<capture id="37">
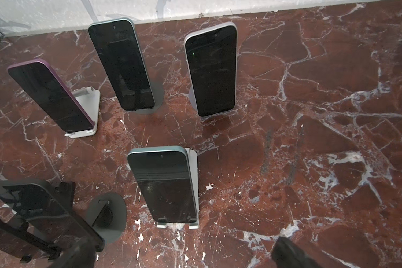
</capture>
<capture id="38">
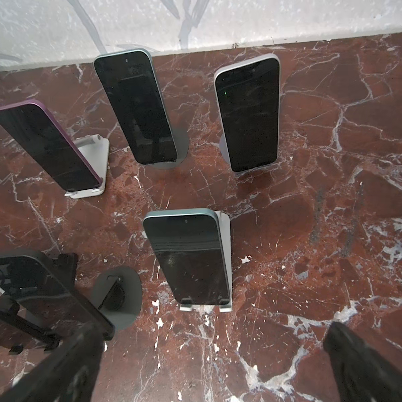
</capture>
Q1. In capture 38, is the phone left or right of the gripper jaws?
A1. Left.

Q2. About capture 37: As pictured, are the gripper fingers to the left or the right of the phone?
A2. Right.

